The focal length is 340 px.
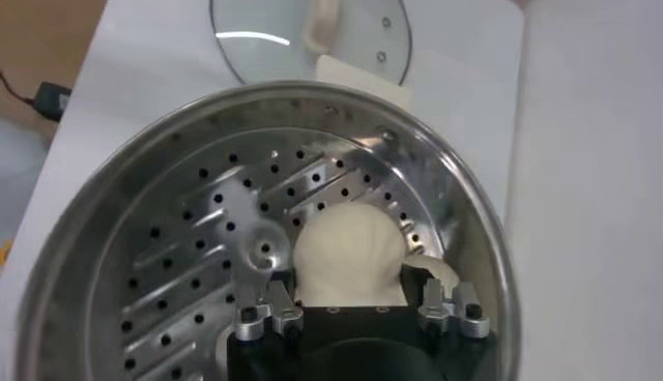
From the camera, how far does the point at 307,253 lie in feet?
0.747

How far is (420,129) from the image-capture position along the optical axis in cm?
24.4

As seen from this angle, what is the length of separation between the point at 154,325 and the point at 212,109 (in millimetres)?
155

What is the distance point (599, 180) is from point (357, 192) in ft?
1.118

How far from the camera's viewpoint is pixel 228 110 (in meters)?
0.235

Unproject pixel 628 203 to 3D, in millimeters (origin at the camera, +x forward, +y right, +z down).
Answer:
(389, 339, 8)

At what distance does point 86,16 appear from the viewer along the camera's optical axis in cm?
104.6

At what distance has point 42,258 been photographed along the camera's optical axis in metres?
0.165

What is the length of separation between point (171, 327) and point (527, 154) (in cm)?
54.1

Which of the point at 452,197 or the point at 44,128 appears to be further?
the point at 44,128

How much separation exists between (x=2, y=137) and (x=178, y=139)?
863 millimetres

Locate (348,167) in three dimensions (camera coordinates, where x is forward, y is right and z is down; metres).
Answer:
(0.294, 0.012, -0.025)

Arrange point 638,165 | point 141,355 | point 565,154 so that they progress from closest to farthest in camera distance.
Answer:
1. point 141,355
2. point 638,165
3. point 565,154

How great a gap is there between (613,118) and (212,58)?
1.686ft

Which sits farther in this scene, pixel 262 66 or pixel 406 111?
pixel 262 66

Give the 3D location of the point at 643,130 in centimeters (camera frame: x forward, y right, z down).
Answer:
(39.6, 36.3, -7.7)

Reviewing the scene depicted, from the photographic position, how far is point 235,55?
43.1 cm

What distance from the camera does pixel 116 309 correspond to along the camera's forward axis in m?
0.228

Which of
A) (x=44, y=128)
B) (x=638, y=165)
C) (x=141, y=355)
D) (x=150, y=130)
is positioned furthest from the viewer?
(x=44, y=128)

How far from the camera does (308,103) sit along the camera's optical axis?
0.245 metres

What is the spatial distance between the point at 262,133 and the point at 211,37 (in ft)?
0.767

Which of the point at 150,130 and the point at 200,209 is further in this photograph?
the point at 200,209

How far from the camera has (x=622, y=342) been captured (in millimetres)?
357
